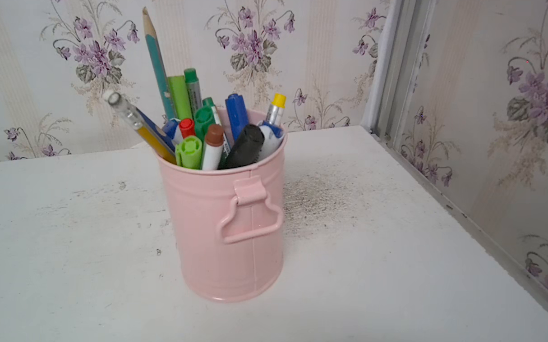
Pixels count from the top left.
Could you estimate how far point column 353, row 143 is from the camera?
Point column 353, row 143 sits about 47.6 cm away.
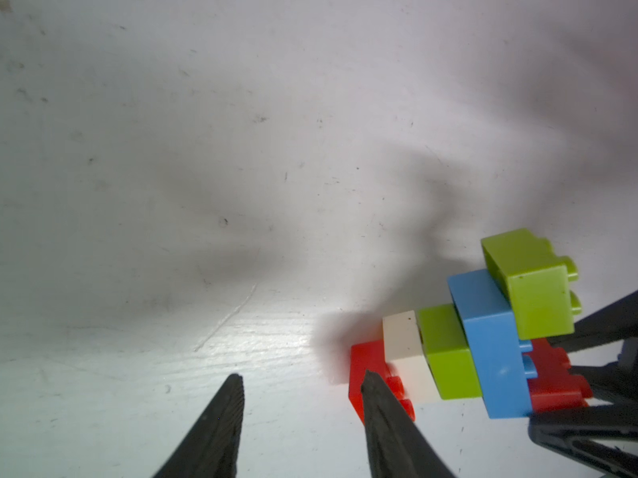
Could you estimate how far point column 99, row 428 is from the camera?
Point column 99, row 428 sits about 11.2 cm away.
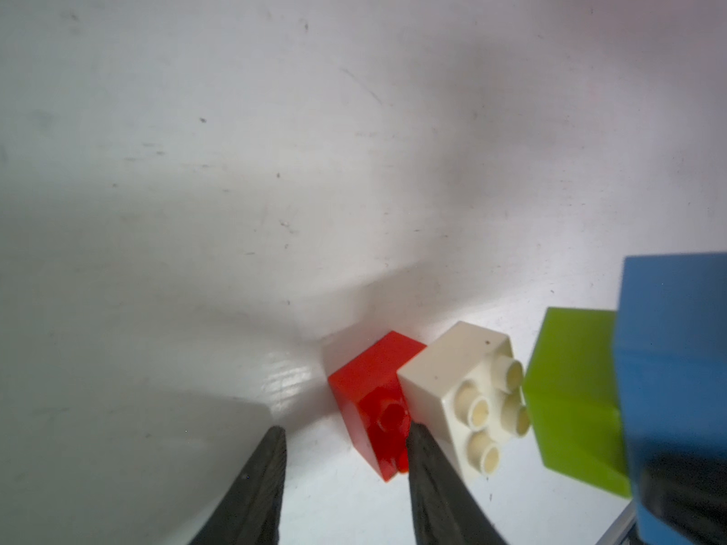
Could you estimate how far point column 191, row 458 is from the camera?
Point column 191, row 458 sits about 8.0 cm away.
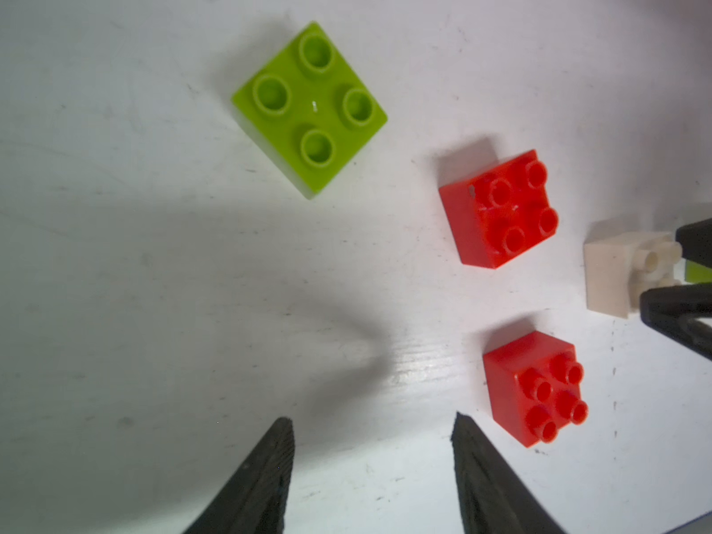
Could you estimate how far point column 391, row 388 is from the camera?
Point column 391, row 388 sits about 11.9 cm away.
